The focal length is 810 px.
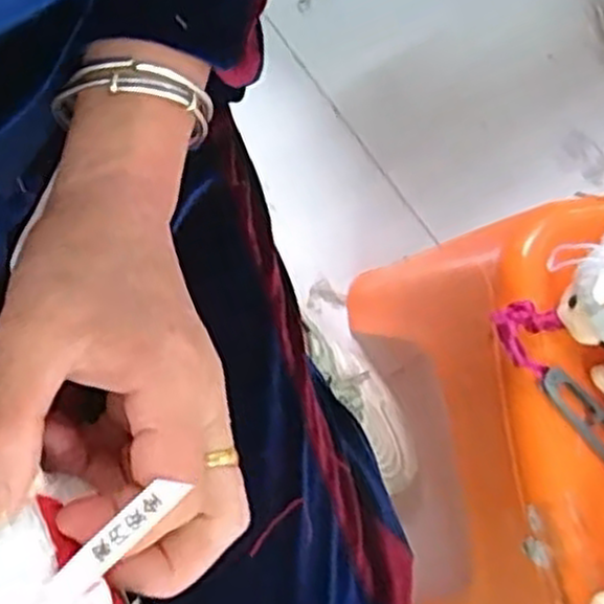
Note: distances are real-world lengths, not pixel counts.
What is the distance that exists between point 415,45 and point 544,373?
20.96 inches

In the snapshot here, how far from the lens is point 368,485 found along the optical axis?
1.387 ft

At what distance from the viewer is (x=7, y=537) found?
0.255 meters

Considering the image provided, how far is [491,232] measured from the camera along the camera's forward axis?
59.7 cm

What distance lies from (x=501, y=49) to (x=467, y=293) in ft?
1.560

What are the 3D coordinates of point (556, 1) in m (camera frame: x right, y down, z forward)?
(0.299, -0.358, 0.957)

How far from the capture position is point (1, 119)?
32.4cm

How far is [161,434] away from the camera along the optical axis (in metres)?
0.262

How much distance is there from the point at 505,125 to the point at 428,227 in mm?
156

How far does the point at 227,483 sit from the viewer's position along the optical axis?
0.285 meters

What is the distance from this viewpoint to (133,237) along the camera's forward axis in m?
0.286

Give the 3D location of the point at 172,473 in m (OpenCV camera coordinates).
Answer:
(-0.041, 0.052, 0.261)

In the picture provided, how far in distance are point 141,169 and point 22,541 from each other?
136 mm

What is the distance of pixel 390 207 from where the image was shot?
0.887m

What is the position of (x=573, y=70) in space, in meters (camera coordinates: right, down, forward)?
(0.310, -0.270, 0.945)

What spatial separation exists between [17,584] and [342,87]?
73.6 cm

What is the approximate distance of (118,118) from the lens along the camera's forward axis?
301mm
